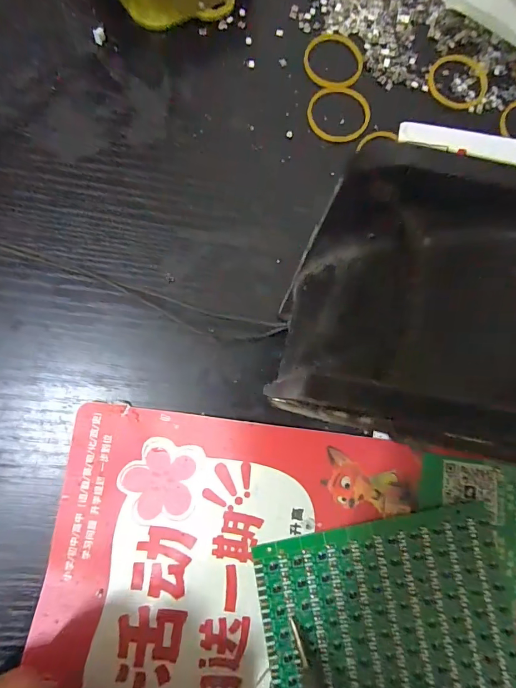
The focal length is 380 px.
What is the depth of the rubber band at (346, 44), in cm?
18.7
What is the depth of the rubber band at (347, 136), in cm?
18.4
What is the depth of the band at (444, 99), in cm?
19.1
